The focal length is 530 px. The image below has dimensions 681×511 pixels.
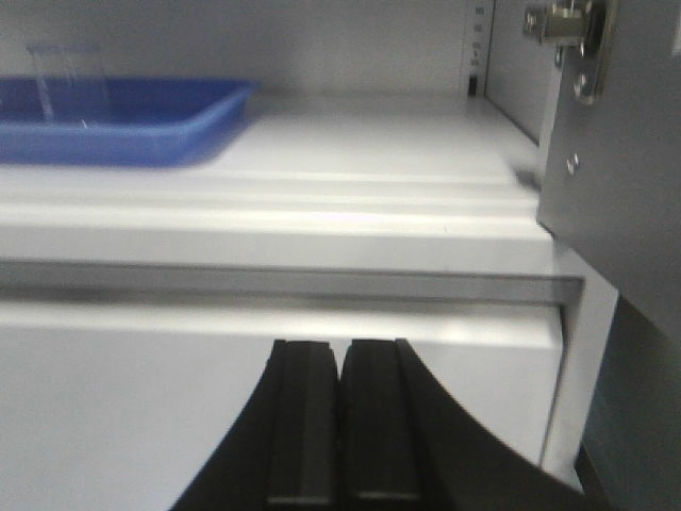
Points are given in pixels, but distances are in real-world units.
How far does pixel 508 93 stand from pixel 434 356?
0.33m

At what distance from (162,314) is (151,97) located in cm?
33.4

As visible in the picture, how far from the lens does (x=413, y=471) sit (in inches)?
2.96

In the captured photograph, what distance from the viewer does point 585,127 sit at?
24.5cm

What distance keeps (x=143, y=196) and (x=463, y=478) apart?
11.76 inches

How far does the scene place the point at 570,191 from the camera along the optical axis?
10.24 inches

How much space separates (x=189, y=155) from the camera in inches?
15.36

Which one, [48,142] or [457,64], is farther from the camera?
[457,64]

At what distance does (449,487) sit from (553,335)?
27.0 cm

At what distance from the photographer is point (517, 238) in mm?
282

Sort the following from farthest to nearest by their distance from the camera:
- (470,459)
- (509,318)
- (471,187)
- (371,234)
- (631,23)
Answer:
1. (471,187)
2. (509,318)
3. (371,234)
4. (631,23)
5. (470,459)

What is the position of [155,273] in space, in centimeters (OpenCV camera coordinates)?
(-10.6, 2.1, 30.4)

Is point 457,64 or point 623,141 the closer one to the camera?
point 623,141

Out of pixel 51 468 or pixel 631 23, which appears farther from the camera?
pixel 51 468

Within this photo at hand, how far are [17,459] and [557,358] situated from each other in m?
0.36

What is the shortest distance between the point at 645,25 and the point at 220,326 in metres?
0.26

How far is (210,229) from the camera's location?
0.952 feet

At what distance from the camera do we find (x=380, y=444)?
0.262 feet

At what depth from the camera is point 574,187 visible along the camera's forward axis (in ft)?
0.84

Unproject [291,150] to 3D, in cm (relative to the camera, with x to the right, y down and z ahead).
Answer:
(-4.0, -7.1, 42.8)

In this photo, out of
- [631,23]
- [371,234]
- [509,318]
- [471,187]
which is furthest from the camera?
[471,187]

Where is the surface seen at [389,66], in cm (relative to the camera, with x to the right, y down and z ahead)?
(6.4, -21.9, 67.4)

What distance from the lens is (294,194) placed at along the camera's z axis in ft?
1.09
